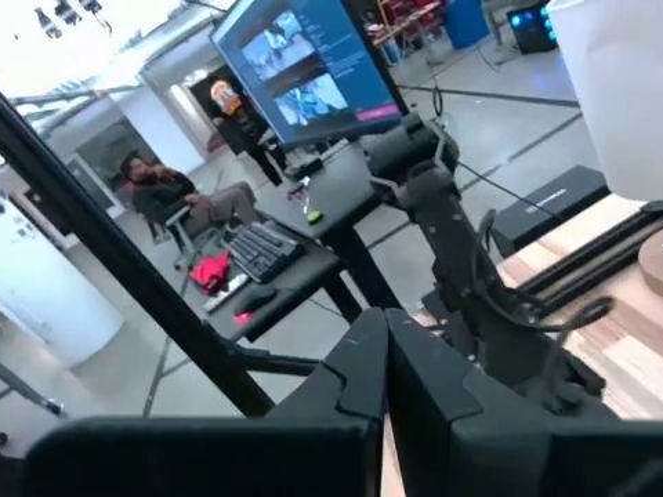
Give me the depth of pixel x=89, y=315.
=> approximately 4.05 meters
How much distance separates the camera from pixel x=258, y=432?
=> approximately 0.04 meters
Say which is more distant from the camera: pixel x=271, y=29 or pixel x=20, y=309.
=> pixel x=20, y=309
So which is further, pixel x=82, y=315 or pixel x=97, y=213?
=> pixel x=82, y=315
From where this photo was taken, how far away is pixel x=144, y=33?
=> approximately 4.70 meters
